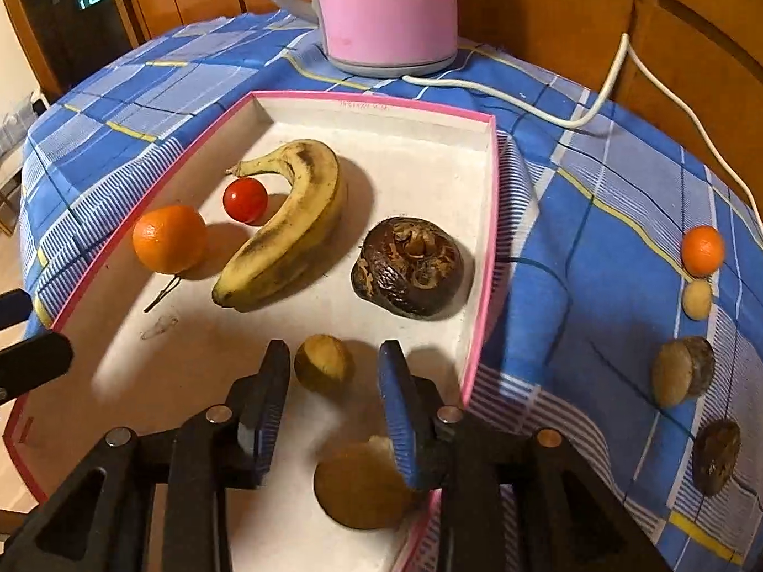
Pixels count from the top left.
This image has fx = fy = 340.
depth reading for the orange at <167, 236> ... 15.1 centimetres
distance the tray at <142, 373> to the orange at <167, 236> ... 7.0 centimetres
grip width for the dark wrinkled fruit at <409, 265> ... 4.4 centimetres
